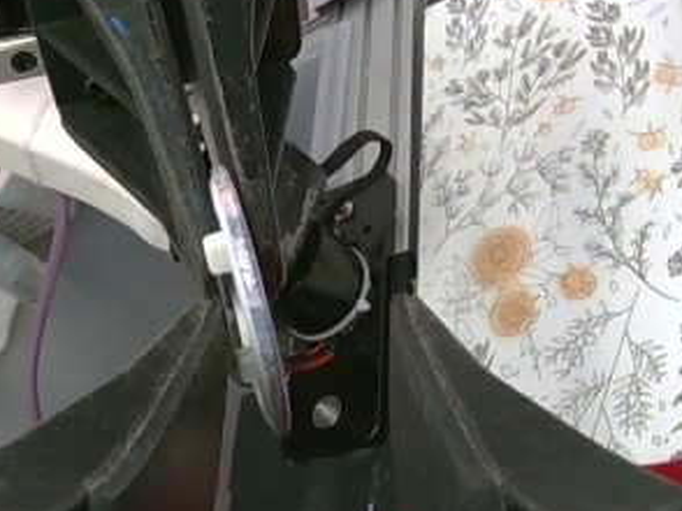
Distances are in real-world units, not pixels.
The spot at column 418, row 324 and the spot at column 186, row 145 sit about 54 millimetres from each other.
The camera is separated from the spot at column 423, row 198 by 594 millimetres.
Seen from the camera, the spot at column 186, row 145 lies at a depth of 154 millimetres.
